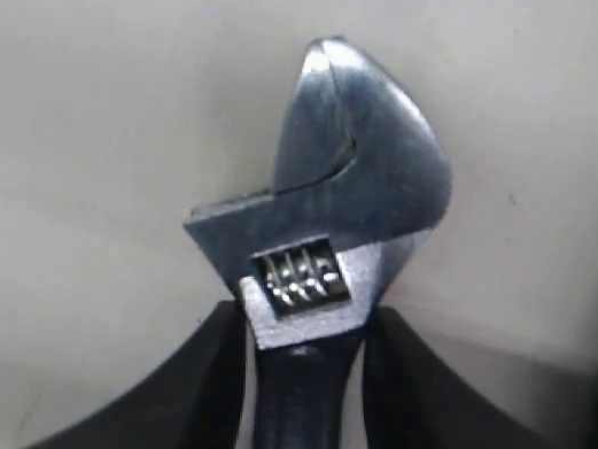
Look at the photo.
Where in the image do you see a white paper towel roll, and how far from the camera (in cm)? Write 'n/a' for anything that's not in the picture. n/a
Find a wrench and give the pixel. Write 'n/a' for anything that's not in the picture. [327, 241]
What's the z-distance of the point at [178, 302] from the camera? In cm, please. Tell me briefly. Close to 13.3 cm.
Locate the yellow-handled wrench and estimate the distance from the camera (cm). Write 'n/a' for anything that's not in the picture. n/a
